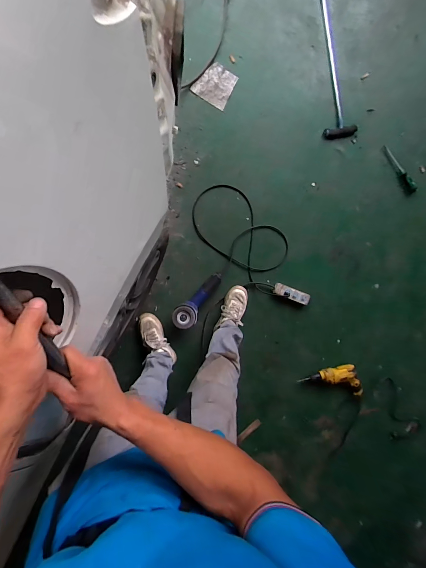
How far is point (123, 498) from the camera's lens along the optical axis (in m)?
0.394

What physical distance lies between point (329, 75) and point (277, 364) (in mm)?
1428

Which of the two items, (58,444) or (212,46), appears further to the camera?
(212,46)

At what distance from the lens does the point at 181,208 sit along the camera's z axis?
3.986ft

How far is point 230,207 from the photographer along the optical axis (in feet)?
4.037

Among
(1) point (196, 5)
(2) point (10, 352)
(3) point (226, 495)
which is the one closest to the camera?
(2) point (10, 352)

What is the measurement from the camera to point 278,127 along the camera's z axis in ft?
4.202

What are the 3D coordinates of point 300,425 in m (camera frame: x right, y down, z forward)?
(0.422, 0.685, 1.334)

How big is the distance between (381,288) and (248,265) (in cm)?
73.0

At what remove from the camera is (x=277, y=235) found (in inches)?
49.59

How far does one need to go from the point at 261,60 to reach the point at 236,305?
1048 millimetres

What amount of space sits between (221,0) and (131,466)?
1.689 m

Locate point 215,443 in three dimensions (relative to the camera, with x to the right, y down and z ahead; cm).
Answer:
(0.3, 22.1, 38.2)

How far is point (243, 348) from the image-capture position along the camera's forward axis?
1.348 metres

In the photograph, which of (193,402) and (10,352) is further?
(193,402)

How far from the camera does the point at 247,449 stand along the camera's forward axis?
1.434 m

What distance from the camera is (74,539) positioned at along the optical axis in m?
0.362

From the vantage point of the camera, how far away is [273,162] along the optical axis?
1.315 metres

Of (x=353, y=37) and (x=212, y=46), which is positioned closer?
(x=212, y=46)

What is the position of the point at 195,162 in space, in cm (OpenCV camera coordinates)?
(-7.5, -52.1, 118.2)

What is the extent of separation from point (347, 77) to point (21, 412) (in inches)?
71.48

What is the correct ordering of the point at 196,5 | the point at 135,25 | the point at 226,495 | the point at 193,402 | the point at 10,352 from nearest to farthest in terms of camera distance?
1. the point at 10,352
2. the point at 135,25
3. the point at 226,495
4. the point at 193,402
5. the point at 196,5

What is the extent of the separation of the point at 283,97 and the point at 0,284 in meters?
1.399
